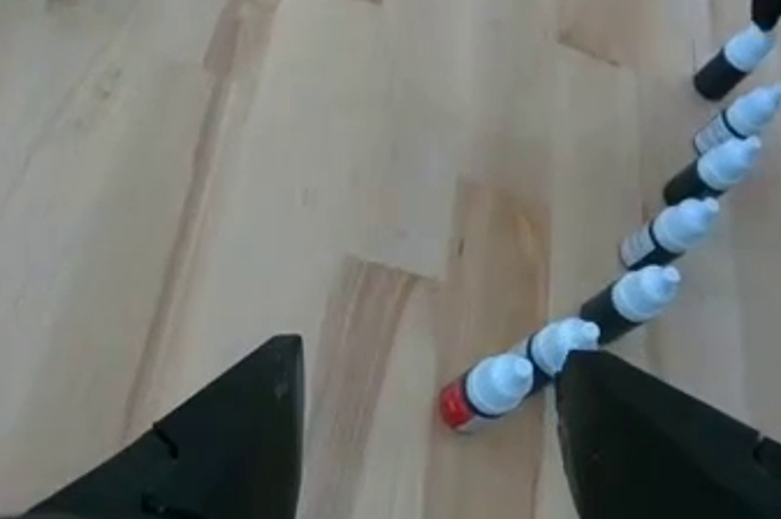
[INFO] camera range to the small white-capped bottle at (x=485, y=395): 23.8 cm
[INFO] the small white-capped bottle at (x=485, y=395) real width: 1.7 cm
